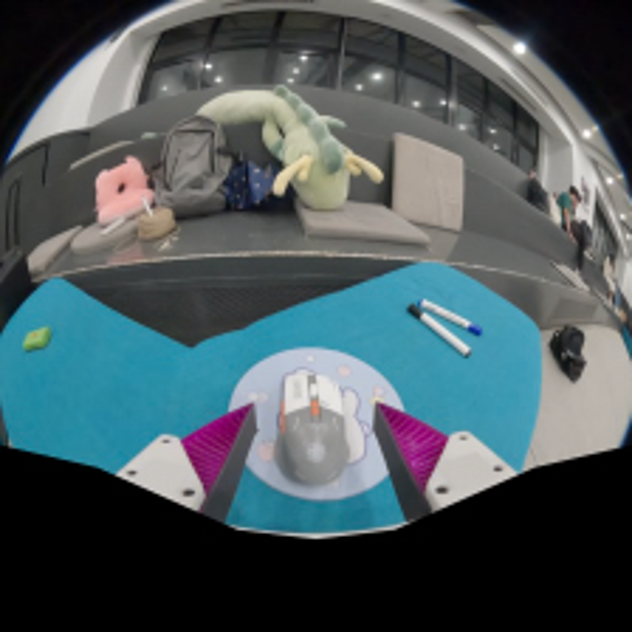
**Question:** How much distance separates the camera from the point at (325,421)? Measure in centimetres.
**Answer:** Around 20.2 centimetres

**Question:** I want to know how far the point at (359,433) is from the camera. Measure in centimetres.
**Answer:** Around 24.0 centimetres

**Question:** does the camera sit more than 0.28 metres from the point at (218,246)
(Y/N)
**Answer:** Y

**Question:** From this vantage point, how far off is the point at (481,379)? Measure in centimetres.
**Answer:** Around 31.9 centimetres

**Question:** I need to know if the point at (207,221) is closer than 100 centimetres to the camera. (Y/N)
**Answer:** Y

